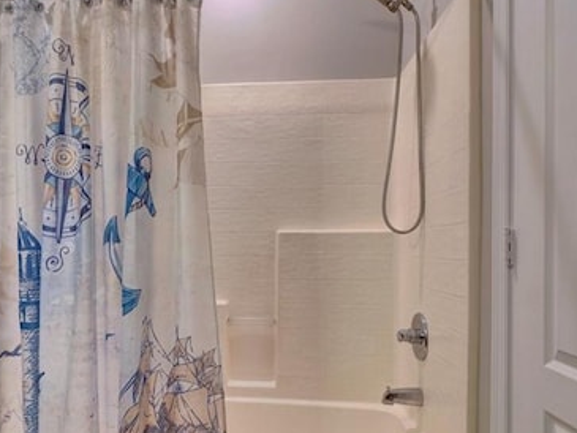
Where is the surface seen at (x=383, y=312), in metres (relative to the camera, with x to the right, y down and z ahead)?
(0.44, 0.46, 2.15)

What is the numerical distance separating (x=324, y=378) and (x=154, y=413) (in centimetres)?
104

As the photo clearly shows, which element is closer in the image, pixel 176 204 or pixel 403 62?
pixel 176 204

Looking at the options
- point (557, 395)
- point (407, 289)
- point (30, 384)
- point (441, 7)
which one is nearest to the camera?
point (557, 395)

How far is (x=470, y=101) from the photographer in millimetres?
1397

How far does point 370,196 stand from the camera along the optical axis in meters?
2.21

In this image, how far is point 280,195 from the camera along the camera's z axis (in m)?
2.19

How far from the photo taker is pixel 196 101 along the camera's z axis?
1.35 m

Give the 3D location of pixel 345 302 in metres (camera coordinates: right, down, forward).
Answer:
(0.26, 0.42, 2.14)

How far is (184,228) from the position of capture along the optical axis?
4.24ft

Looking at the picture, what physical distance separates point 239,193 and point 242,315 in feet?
2.00

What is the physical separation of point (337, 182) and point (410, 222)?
1.33 ft

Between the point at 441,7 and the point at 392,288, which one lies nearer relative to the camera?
the point at 441,7

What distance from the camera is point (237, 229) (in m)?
2.18

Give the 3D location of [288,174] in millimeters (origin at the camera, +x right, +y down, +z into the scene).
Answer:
(-14, -201, 2199)

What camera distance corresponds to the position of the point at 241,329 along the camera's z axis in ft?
7.05

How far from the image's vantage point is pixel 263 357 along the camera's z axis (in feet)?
7.03

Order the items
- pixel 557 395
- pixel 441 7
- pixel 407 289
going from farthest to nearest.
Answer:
pixel 407 289, pixel 441 7, pixel 557 395

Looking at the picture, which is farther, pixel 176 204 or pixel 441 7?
pixel 441 7

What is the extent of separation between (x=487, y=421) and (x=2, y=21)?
6.19 ft

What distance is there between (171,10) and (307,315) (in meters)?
1.43

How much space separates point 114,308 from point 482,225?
112 centimetres

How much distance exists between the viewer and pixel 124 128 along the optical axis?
1309 mm
